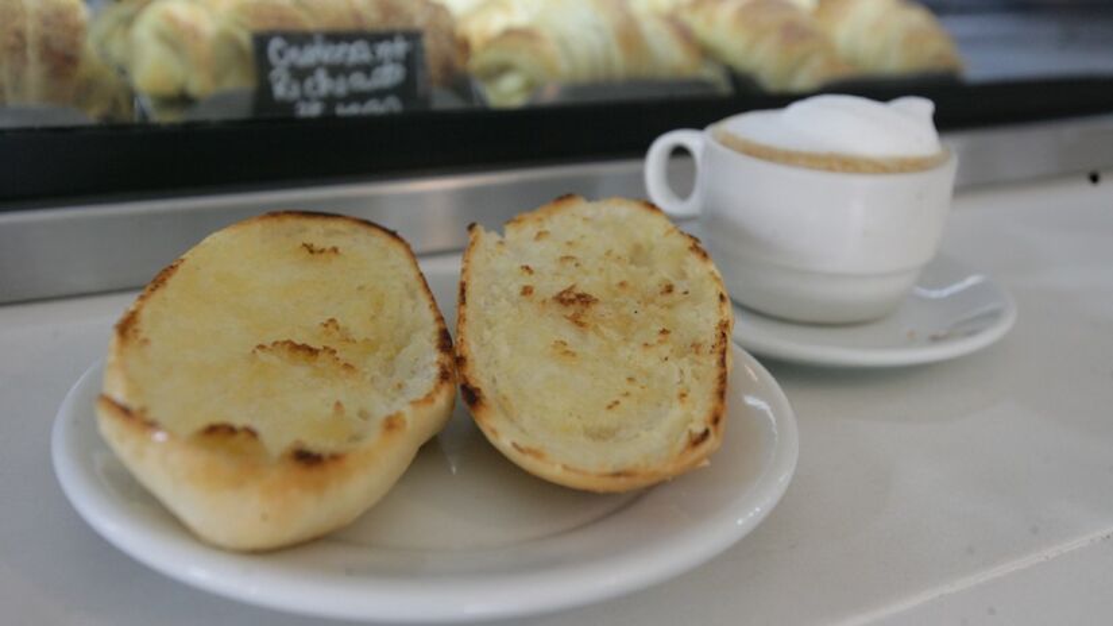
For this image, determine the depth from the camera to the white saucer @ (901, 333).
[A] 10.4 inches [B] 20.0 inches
B

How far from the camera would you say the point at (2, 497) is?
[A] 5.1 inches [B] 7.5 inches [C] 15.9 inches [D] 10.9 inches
C

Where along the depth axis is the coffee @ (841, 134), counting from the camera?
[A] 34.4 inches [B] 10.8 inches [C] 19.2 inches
C

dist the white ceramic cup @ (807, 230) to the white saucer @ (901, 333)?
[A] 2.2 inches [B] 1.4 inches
A

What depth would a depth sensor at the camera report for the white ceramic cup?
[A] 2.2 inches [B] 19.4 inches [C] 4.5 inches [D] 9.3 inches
B

